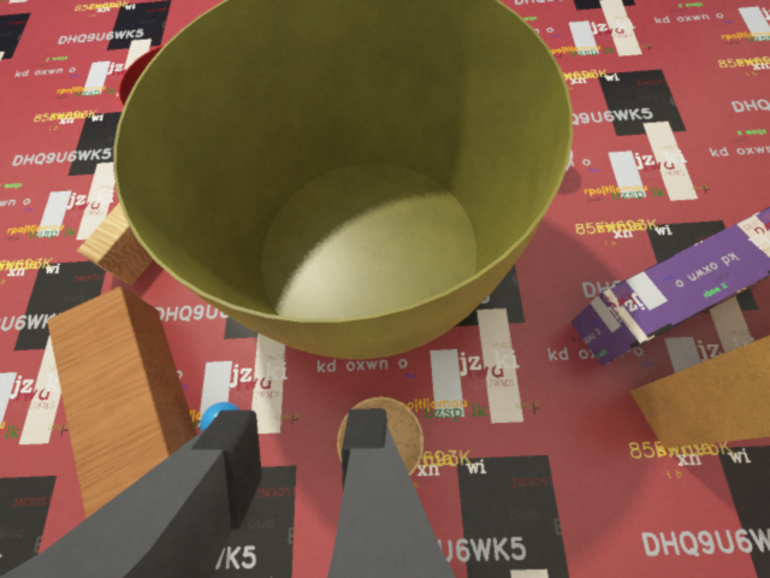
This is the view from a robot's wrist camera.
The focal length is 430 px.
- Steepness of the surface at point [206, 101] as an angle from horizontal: 85 degrees
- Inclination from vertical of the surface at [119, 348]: 90 degrees
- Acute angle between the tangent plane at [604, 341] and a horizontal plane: 90 degrees
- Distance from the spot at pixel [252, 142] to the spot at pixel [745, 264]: 38.2 centimeters
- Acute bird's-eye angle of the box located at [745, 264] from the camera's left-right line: 26 degrees
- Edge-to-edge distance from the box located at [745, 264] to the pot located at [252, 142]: 6.8 centimeters
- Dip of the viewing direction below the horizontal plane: 66 degrees
